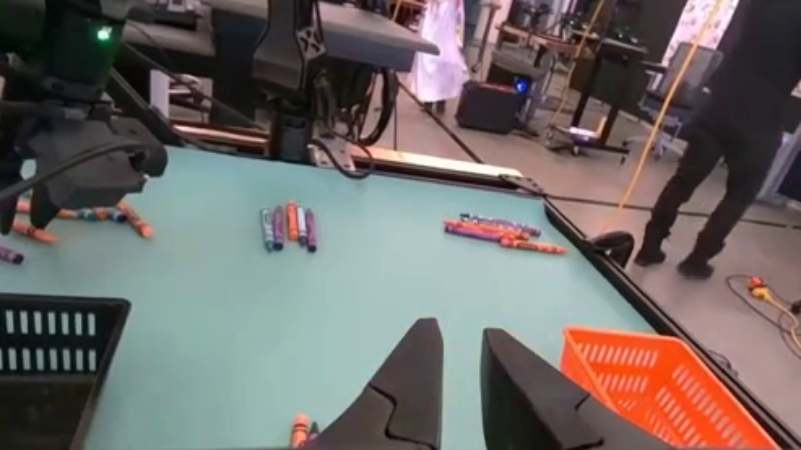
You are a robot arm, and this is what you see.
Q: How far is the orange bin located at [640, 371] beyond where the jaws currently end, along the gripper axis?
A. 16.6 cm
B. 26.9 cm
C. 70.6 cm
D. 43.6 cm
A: B
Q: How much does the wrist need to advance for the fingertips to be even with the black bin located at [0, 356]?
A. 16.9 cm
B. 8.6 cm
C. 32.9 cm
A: A
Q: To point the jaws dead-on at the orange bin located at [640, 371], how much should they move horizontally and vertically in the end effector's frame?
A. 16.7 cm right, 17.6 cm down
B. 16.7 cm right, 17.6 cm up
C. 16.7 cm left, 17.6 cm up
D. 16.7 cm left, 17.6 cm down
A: A
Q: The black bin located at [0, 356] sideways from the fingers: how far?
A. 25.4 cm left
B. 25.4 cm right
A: A
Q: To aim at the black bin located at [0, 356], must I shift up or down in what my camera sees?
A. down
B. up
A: A
